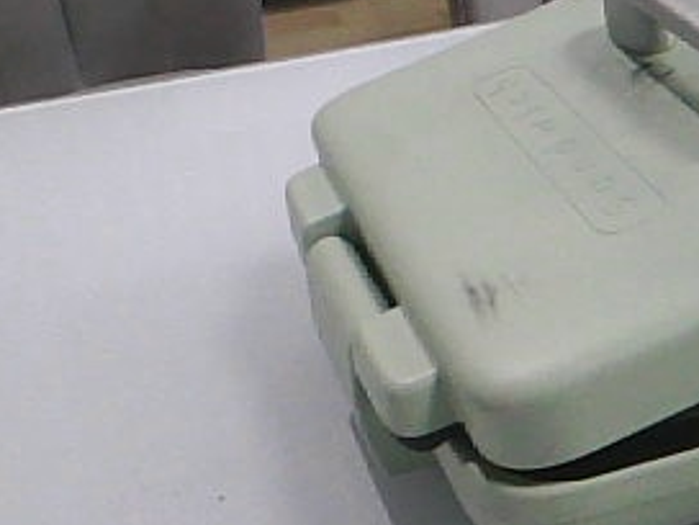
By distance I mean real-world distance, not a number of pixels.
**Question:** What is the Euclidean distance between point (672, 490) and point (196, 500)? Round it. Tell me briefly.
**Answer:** Approximately 20 cm.

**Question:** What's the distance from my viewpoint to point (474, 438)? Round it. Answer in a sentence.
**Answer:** I'd estimate 40 cm.

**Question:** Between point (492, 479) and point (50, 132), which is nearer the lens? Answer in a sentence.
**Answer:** That would be point (492, 479).

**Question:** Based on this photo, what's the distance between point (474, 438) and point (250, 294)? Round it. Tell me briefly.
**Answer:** 26 cm

